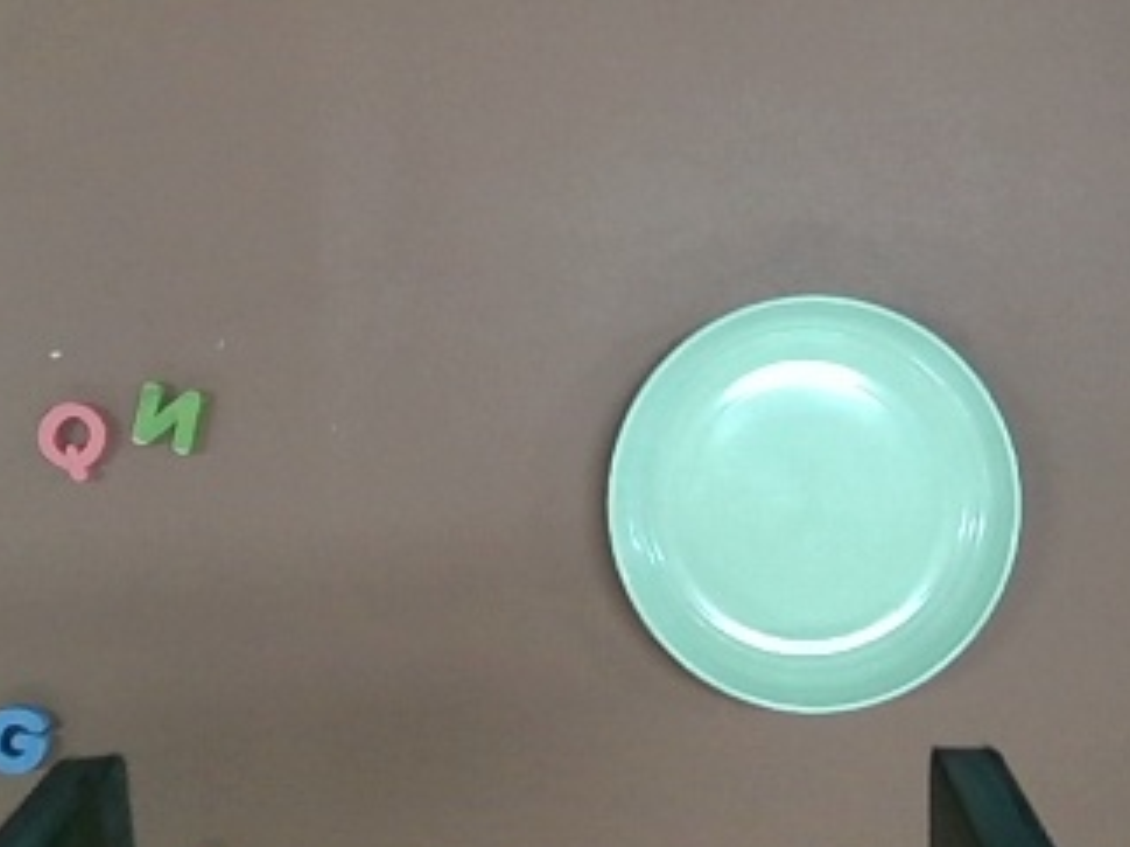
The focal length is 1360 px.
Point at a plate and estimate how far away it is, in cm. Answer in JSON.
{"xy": [816, 502], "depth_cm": 66.6}
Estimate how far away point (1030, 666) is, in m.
0.666
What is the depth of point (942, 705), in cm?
66.4
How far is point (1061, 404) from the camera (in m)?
0.675
